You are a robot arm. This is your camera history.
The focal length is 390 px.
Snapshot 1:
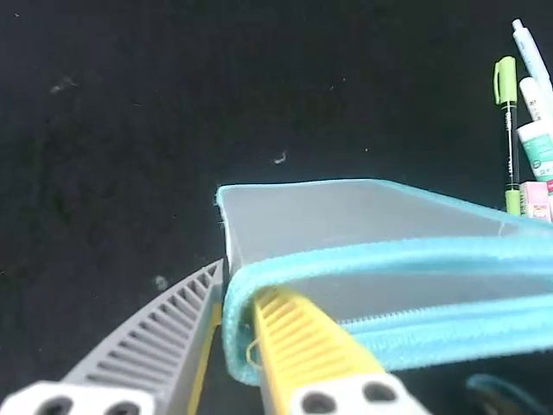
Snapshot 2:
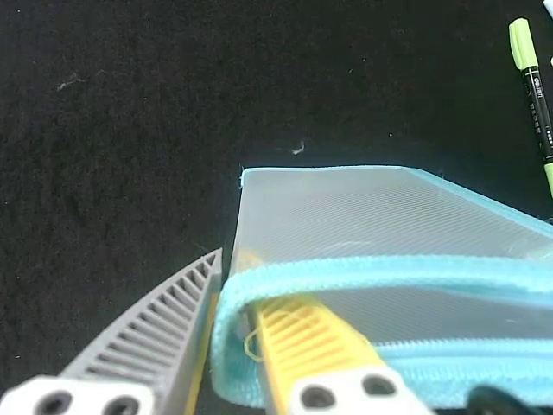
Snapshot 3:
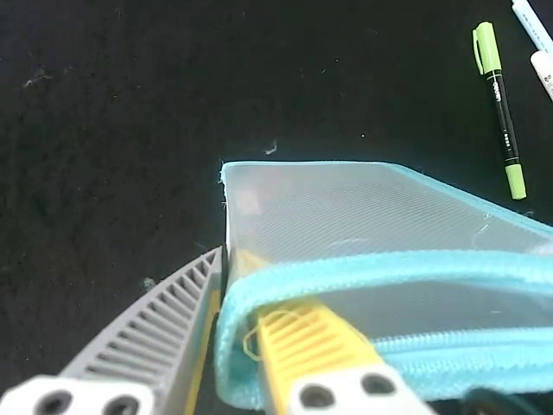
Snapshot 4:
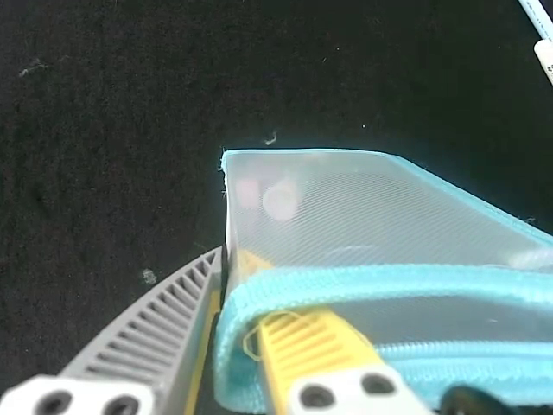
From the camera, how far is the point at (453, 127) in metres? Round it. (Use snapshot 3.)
0.30 m.

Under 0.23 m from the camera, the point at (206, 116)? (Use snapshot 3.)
No.

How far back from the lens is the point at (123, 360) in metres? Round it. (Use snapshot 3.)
0.09 m.

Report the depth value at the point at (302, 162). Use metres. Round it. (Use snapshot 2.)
0.29 m.

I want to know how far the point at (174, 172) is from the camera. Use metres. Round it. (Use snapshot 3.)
0.29 m.

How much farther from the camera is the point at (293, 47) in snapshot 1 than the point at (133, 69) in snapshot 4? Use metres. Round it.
0.05 m.

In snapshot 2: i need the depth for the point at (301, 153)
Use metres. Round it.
0.29 m.

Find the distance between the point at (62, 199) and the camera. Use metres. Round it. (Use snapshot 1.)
0.31 m.

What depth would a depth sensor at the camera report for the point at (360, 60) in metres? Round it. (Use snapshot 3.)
0.30 m.

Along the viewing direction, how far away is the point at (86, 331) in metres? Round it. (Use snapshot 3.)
0.28 m.

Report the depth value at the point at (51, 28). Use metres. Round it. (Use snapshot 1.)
0.34 m.

